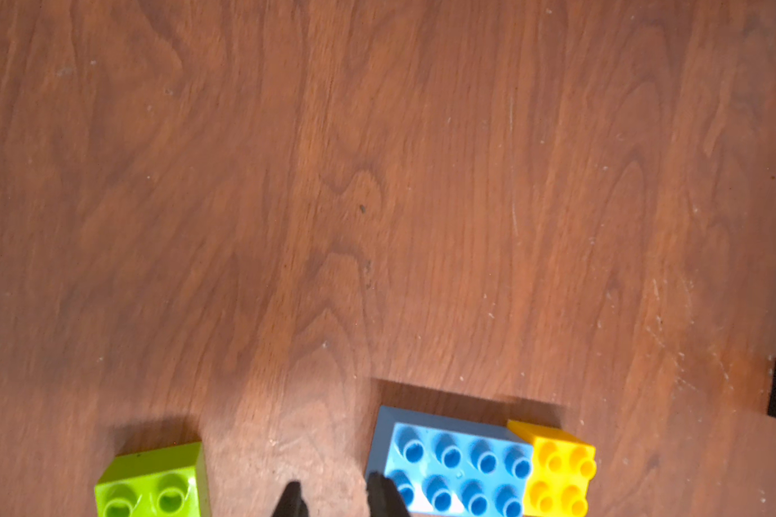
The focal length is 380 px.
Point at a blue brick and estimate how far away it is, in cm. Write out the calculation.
Pixel: (458, 467)
Edges: (370, 453), (526, 481)
Size in pixels = sqrt((526 - 370)**2 + (481 - 453)**2) = 158 px
Real size ~ 6.3 cm
Depth = focal length * real size / size in pixels = 380 * 6.3 / 158 = 15.2 cm
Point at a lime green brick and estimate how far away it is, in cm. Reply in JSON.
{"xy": [154, 485], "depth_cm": 12.6}
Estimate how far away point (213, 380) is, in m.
0.147
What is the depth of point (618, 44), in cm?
17.8
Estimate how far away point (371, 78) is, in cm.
15.4
